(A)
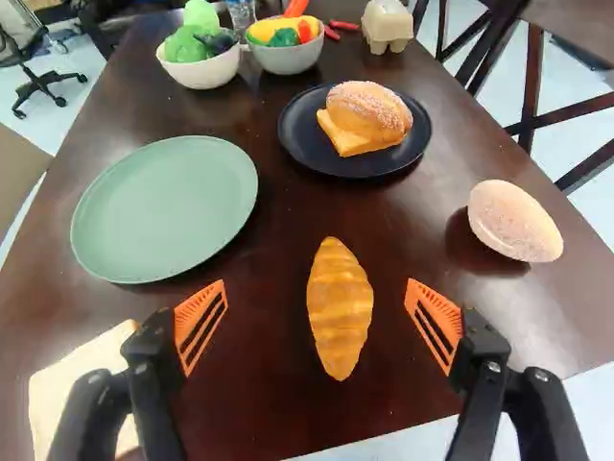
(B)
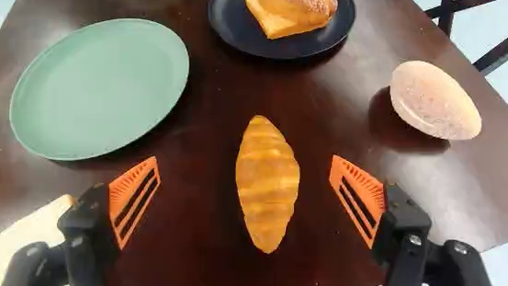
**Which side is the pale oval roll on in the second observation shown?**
right

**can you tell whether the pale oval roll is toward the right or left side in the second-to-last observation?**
right

